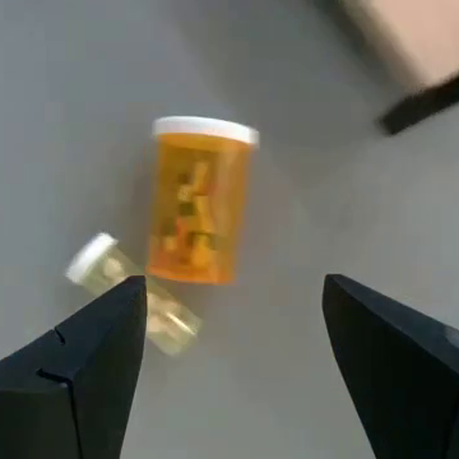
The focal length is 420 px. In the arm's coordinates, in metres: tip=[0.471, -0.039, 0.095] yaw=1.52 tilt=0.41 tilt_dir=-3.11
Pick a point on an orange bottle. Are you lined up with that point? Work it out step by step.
Orange bottle: at (200, 202)
Going straight down, the gripper lands at: (234, 276)
Error right in the image ≈ -0.016 m
Error up in the image ≈ 0.034 m
Image right, in the arm's axes = (cos(yaw), sin(yaw)) = (cos(1.52), sin(1.52)) = (0.051, 0.999)
Image up, in the arm's axes = (-sin(yaw), cos(yaw)) = (-0.999, 0.051)
Move = error right × image right + error up × image up = -0.016 × (0.051, 0.999) + 0.034 × (-0.999, 0.051) = (-0.035, -0.014) m
Goal = tip + move = (0.471, -0.039) + (-0.035, -0.014) = (0.436, -0.053) m
Distance to move = √((-0.035)² + (-0.014)²) = 0.038 m
Lined up (within 0.02 m)? 0.038 ≥ 0.02, so no
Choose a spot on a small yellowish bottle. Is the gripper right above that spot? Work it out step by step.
Small yellowish bottle: at (168, 324)
Going straight down, the gripper lands at: (234, 276)
Error right in the image ≈ -0.032 m
Error up in the image ≈ -0.023 m
Image right, in the arm's axes = (cos(yaw), sin(yaw)) = (cos(1.52), sin(1.52)) = (0.051, 0.999)
Image up, in the arm's axes = (-sin(yaw), cos(yaw)) = (-0.999, 0.051)
Move = error right × image right + error up × image up = -0.032 × (0.051, 0.999) + (-0.023) × (-0.999, 0.051) = (0.021, -0.033) m
Goal = tip + move = (0.471, -0.039) + (0.021, -0.033) = (0.492, -0.072) m
Distance to move = √(0.021² + (-0.033)²) = 0.039 m
Lined up (within 0.02 m)? 0.039 ≥ 0.02, so no
